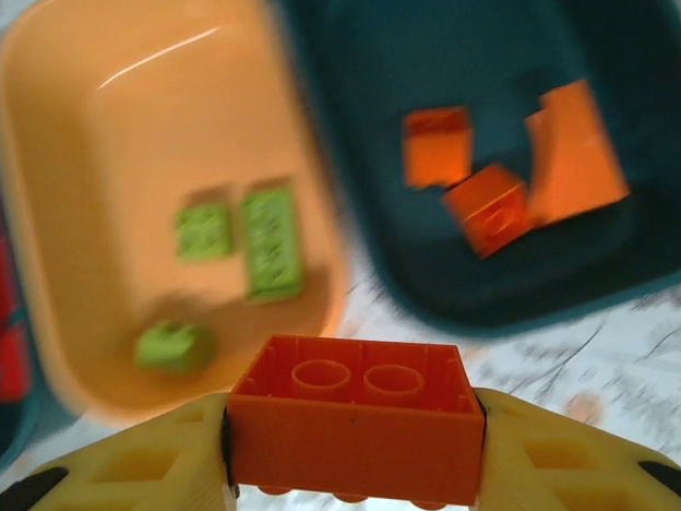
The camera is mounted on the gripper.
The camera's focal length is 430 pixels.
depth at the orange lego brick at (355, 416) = 7.2 cm
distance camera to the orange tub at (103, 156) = 29.0 cm
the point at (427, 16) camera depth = 26.1 cm
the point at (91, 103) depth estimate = 28.9 cm
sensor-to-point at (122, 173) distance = 29.0 cm
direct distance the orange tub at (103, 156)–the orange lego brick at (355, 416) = 29.0 cm
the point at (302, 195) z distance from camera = 26.5 cm
